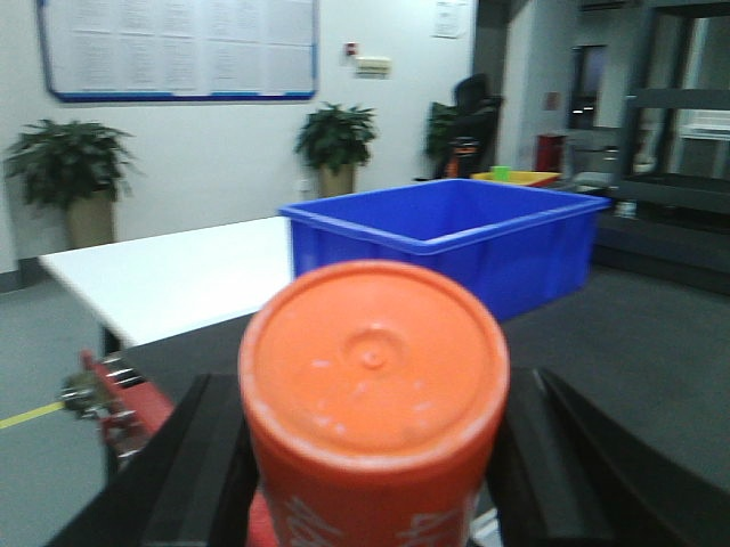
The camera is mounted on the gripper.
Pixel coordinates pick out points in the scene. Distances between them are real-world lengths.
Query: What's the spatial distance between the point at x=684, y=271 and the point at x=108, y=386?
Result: 97.8 centimetres.
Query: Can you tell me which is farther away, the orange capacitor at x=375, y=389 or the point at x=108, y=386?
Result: The point at x=108, y=386.
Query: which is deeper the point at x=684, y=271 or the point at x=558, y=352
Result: The point at x=684, y=271.
